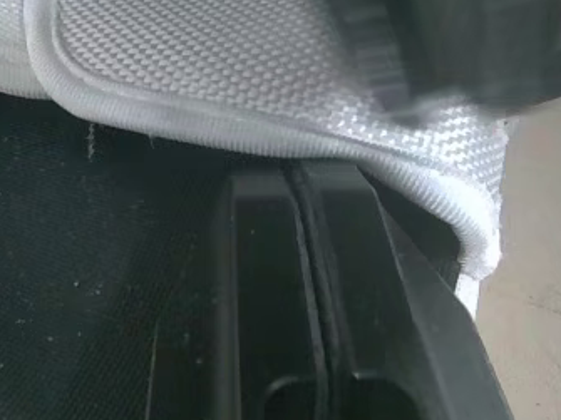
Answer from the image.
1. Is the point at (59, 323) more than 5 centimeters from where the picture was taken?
Yes.
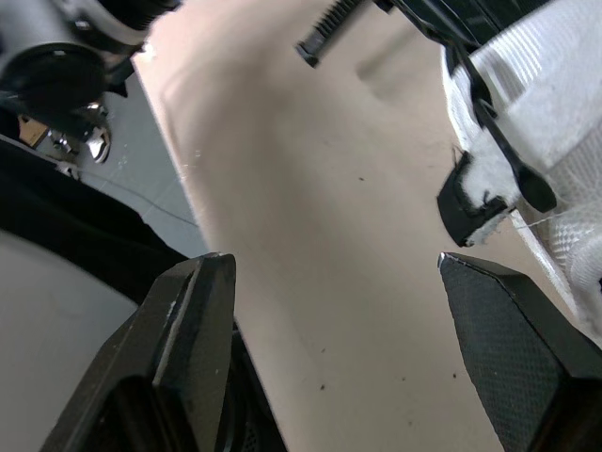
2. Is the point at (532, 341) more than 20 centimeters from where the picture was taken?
No.
